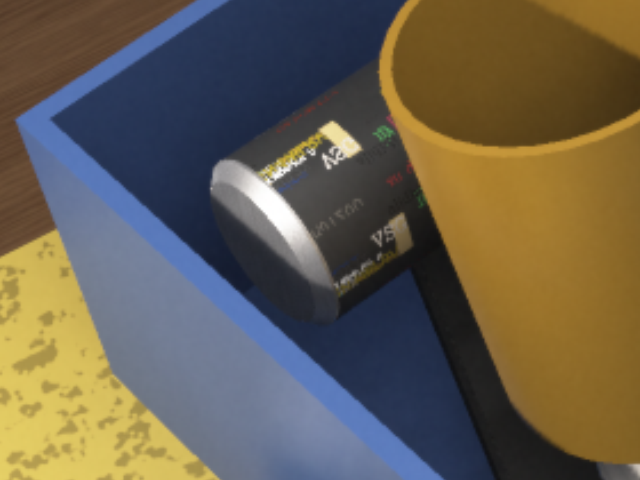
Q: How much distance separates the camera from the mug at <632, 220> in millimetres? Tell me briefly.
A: About 475 millimeters from the camera.
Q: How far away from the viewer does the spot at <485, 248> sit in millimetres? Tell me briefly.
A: Approximately 493 millimeters.
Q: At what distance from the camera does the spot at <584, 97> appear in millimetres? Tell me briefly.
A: Roughly 554 millimeters from the viewpoint.
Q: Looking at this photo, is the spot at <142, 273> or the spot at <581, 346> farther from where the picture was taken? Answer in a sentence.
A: That's the spot at <142, 273>.
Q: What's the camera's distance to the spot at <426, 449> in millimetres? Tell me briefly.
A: Looks like 652 millimeters.
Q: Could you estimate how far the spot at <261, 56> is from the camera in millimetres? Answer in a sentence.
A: Its depth is about 639 millimeters.
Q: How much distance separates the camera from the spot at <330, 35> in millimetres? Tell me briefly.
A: 654 millimeters, roughly.
